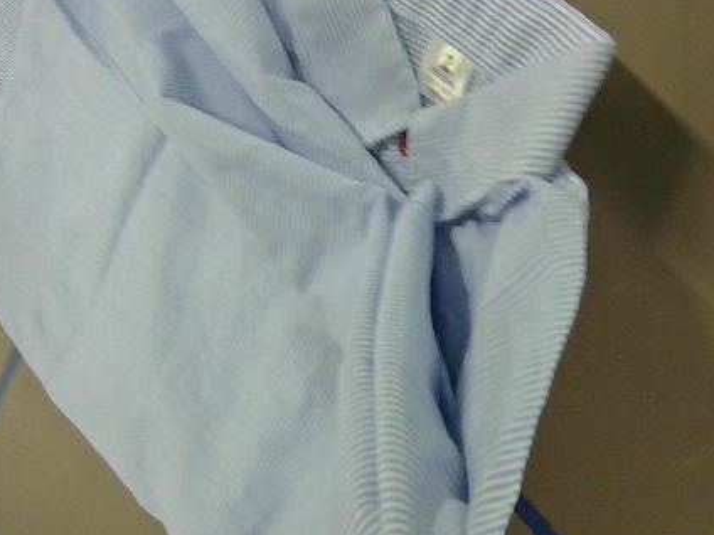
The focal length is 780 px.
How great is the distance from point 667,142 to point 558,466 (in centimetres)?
13.6

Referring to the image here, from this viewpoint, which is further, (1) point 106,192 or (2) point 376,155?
(1) point 106,192

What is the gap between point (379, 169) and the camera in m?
0.332

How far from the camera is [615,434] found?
0.302 m

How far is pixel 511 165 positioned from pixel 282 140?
127 millimetres

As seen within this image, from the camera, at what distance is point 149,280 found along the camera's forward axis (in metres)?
0.432

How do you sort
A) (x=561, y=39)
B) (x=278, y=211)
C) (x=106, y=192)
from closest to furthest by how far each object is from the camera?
(x=561, y=39) < (x=278, y=211) < (x=106, y=192)

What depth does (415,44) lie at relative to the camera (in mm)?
316

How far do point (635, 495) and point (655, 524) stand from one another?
13 millimetres

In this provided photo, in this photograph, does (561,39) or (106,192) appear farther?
(106,192)

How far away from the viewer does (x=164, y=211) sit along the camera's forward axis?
1.370 feet

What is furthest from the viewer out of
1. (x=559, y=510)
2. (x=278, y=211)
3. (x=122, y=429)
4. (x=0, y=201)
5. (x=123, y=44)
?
(x=0, y=201)

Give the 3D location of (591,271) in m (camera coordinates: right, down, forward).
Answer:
(0.090, 0.002, 0.296)

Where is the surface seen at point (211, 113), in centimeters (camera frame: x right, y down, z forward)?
(-6.8, -7.2, 36.5)

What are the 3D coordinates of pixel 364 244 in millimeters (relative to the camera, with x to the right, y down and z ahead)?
(3, -10, 330)

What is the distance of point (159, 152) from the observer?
411mm

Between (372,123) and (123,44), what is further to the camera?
(123,44)

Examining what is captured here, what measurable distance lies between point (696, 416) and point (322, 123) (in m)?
0.191

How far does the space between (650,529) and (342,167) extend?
0.191 metres

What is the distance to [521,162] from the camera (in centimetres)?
26.0

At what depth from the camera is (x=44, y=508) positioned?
548 millimetres

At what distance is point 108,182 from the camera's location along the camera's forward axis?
44.0 cm

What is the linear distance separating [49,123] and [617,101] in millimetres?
331
